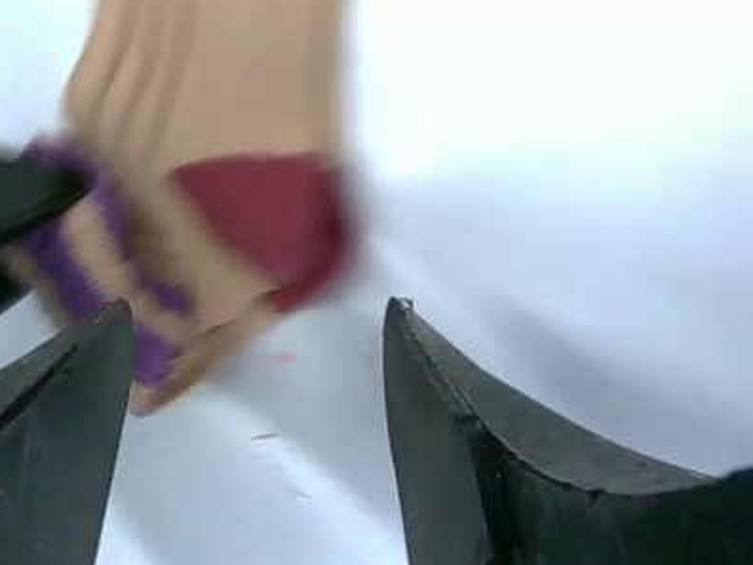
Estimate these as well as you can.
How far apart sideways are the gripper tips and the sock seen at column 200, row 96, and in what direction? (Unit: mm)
19 millimetres to the left.

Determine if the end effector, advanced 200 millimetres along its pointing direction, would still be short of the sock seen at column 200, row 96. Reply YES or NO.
NO.

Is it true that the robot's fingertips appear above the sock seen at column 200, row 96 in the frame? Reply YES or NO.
NO.

